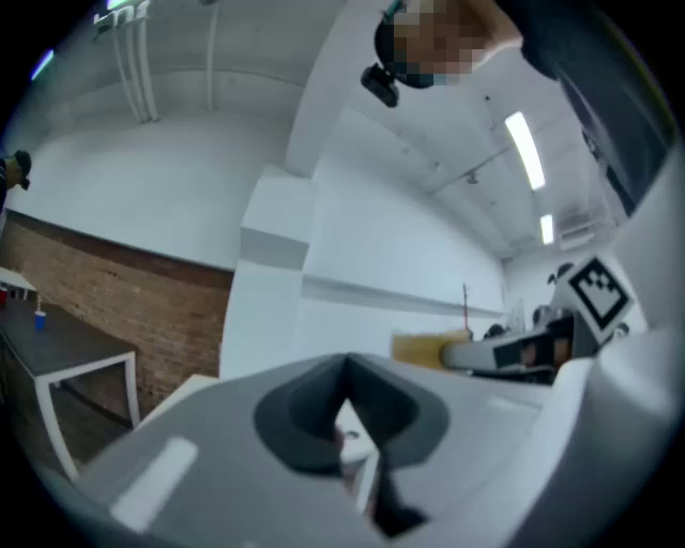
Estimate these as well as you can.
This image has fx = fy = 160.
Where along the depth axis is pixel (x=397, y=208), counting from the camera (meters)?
Roughly 1.612 meters.
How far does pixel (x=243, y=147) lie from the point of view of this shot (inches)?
Roughly 40.6 inches.
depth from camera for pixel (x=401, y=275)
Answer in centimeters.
Roughly 139.9 centimeters.
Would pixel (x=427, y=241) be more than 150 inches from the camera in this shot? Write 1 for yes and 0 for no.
0
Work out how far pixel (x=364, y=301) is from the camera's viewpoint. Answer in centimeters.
Roughly 133.0 centimeters.
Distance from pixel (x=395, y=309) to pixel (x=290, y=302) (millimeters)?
Roughly 973 millimeters.
